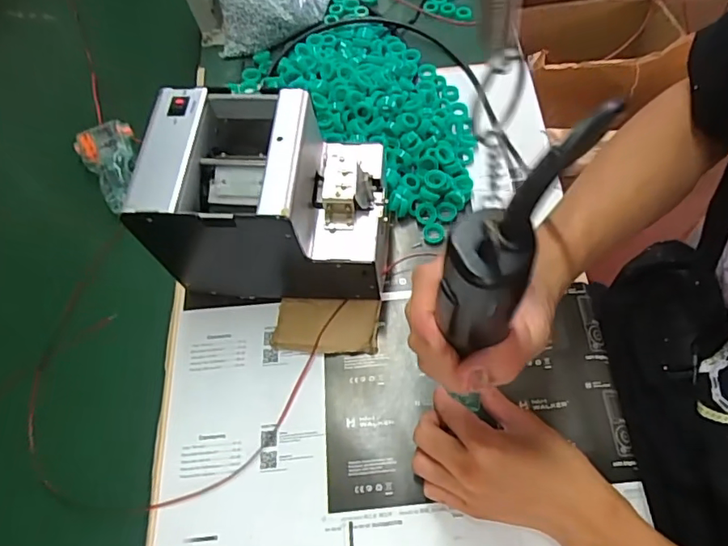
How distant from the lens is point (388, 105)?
59.1cm

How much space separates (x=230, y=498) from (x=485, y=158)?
415 mm

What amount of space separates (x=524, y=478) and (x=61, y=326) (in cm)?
85.1

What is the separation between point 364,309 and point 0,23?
27.42 inches

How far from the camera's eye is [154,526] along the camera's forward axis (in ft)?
1.417

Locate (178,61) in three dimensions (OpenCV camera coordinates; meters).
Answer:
(-0.309, -0.355, 0.921)

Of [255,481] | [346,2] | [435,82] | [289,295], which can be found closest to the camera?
[255,481]

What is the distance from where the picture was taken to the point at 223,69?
66.5 centimetres

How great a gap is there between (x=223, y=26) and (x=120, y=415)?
0.689m

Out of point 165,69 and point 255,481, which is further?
point 165,69

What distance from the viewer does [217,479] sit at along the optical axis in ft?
1.459

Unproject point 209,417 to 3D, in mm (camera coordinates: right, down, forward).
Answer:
(-133, 125, 470)

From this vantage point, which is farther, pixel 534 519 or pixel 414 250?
pixel 414 250

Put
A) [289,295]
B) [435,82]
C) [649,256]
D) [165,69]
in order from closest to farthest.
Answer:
[289,295], [649,256], [435,82], [165,69]

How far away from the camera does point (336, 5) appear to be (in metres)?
0.698

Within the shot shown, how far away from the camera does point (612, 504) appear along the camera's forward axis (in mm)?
353

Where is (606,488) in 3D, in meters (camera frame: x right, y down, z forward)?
(0.169, 0.150, 0.357)

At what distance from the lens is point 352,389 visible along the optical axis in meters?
0.470

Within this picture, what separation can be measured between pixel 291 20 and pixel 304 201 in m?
0.307

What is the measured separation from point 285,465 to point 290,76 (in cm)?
41.3

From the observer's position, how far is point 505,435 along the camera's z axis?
382 millimetres

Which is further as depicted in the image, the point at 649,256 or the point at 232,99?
the point at 649,256

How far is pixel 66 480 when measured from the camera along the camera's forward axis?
2.870 feet
